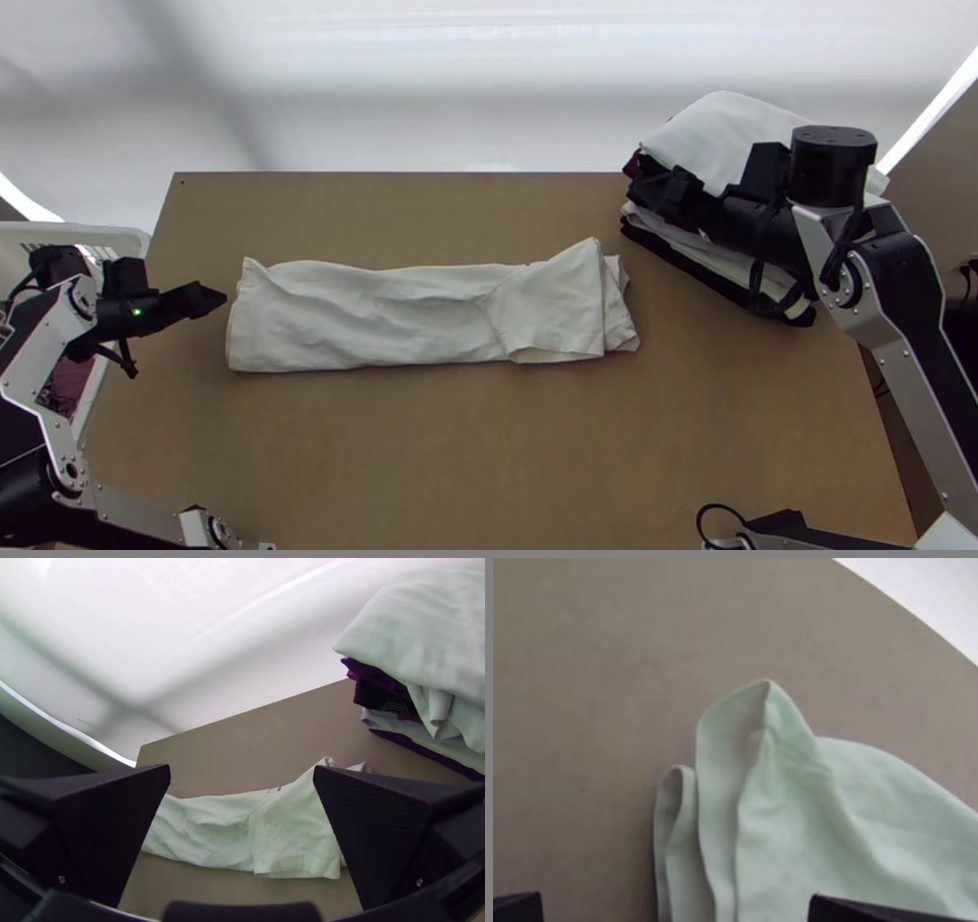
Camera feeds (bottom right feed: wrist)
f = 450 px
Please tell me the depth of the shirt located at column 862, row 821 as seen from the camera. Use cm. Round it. 20
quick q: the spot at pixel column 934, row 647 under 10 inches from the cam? no
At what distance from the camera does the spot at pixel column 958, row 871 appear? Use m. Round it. 0.23
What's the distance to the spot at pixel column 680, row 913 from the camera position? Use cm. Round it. 15
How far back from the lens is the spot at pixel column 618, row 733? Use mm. 195
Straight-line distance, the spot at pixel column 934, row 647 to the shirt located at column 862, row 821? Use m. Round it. 0.31
